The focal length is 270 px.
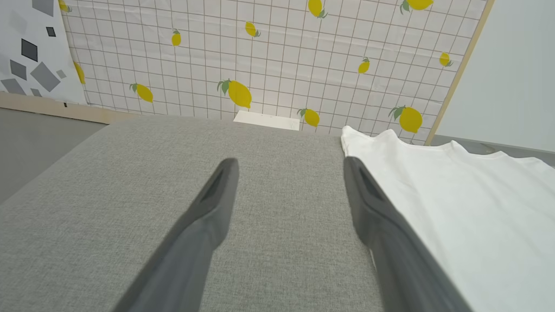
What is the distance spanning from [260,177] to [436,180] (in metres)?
0.224

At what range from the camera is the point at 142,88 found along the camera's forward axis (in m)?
0.935

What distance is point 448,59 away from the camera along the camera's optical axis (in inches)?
30.83

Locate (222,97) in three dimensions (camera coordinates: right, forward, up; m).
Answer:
(-0.192, 0.926, 0.205)

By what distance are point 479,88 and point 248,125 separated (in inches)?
39.97

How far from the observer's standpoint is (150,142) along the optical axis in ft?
1.188

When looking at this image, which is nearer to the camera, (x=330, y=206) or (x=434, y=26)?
(x=330, y=206)

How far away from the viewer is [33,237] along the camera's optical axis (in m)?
0.224

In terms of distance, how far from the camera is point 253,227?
0.816 feet

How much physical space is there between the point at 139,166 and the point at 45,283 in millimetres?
148

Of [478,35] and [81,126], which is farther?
[81,126]

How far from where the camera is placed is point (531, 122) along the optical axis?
1045 millimetres

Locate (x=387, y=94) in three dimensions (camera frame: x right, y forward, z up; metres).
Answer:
(0.359, 0.862, 0.202)

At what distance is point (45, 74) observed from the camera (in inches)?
37.01

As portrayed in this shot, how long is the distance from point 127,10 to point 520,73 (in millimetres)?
1380

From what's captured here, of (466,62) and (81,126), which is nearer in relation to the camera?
(466,62)

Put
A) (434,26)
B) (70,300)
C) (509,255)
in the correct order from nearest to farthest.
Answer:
(70,300)
(509,255)
(434,26)

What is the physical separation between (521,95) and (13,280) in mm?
1436

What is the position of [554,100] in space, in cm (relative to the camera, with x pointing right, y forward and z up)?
(109.1, 98.5, 21.7)

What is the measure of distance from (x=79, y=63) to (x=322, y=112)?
862 millimetres

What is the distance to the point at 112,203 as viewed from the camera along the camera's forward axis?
263mm

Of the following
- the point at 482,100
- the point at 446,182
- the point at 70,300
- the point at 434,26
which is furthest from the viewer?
the point at 482,100

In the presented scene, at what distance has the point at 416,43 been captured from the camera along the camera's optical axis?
2.519 feet
